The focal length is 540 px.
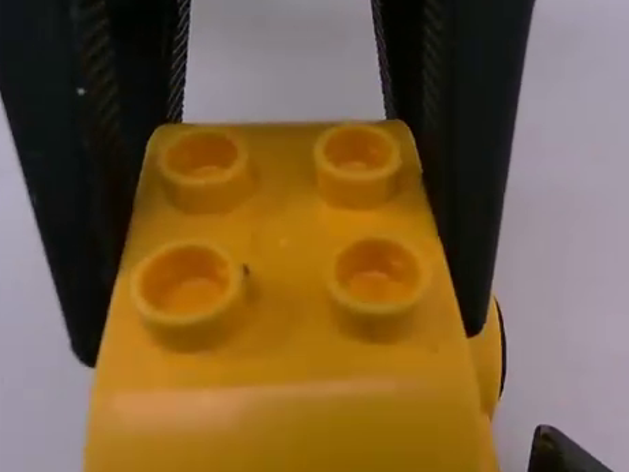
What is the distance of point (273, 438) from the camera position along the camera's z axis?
0.042 m

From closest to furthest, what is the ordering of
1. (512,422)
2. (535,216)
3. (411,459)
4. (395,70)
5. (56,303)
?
(411,459), (395,70), (512,422), (56,303), (535,216)

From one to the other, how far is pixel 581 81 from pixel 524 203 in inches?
3.28

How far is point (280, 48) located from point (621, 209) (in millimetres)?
144

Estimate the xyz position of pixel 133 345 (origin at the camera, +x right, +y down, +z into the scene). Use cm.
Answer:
(-1.5, 0.9, 4.6)

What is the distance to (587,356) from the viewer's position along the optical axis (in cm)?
12.6

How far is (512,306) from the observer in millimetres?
136

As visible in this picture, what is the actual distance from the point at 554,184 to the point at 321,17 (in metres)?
0.134

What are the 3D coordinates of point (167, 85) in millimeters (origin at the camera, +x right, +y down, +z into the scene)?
(-22, -23, 83)

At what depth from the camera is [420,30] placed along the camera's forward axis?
0.082 metres

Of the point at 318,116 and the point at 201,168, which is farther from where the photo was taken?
the point at 318,116

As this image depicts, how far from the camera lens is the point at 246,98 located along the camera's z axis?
20.0 centimetres

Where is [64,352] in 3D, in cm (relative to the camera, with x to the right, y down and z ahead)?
(-5.9, 2.8, 12.9)

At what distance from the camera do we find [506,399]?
118 millimetres

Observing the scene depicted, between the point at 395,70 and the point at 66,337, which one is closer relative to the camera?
the point at 395,70

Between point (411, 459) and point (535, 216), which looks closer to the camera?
point (411, 459)

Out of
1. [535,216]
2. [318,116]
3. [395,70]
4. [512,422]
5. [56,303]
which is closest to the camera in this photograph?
[395,70]

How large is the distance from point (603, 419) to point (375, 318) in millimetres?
98

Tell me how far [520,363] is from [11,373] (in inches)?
4.68

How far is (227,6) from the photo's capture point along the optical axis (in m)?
0.251

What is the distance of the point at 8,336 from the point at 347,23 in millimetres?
183

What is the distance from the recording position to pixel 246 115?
0.634ft

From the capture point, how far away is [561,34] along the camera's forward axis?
23.8 centimetres
